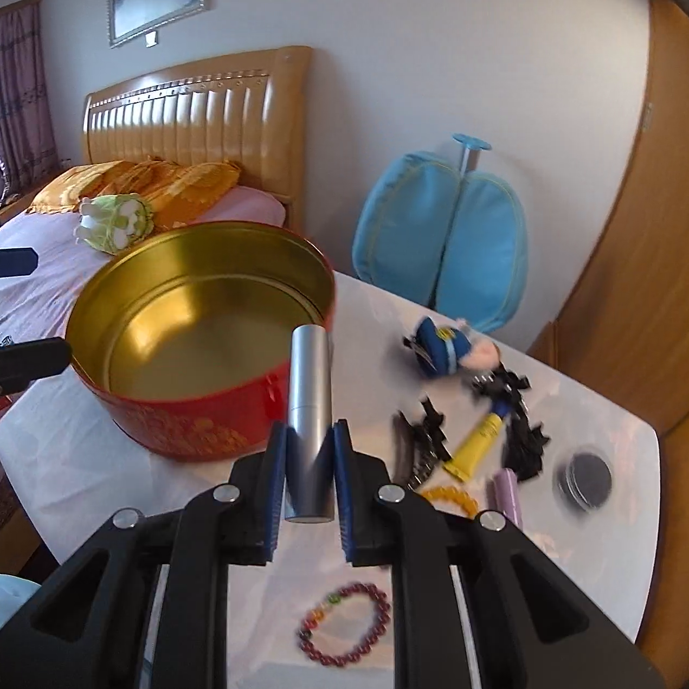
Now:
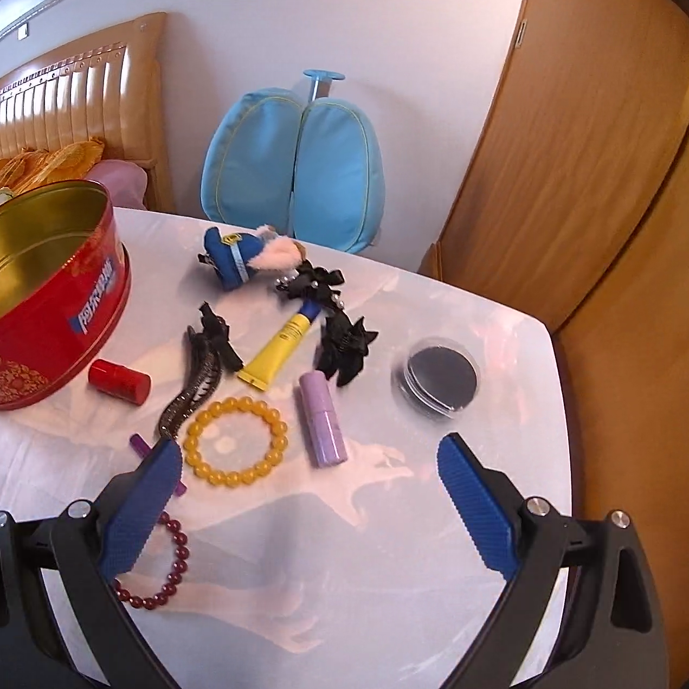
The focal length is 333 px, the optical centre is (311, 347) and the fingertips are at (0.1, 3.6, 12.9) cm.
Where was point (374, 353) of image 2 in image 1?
[545, 454]
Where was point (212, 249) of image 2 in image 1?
[429, 341]
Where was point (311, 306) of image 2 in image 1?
[503, 407]
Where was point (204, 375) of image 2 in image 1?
[423, 465]
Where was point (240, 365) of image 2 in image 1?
[447, 456]
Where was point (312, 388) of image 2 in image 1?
[505, 485]
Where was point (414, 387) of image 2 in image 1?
[572, 488]
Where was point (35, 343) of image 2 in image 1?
[251, 414]
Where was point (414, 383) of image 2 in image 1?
[573, 485]
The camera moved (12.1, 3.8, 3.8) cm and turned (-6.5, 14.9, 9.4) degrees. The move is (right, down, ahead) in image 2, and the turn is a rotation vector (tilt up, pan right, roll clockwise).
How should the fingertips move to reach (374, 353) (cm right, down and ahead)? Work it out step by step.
Same point in image 1: (545, 454)
Lens distortion: too large to triangulate
Depth: about 30.7 cm
Right of the camera = (x - centre x) * depth / focal length = (374 - 311) * 30.7 / 333 = 5.8 cm
Down from the camera = (y - centre y) * depth / focal length = (353 - 347) * 30.7 / 333 = 0.6 cm
Offset = (right, down, depth) - fingertips = (5.8, 0.6, 30.7) - (0.1, 3.6, 12.9) = (5.7, -3.0, 17.8) cm
Is that point where the fingertips would close? no
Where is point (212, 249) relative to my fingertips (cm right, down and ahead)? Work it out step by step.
Same point in image 1: (429, 341)
Lens distortion: too large to triangulate
Depth: about 29.4 cm
Right of the camera: about -9.3 cm
Down from the camera: about -9.2 cm
Offset = (right, down, depth) - fingertips = (-9.3, -9.2, 29.4) - (0.1, 3.6, 12.9) = (-9.4, -12.8, 16.5) cm
Is that point where the fingertips would close? no
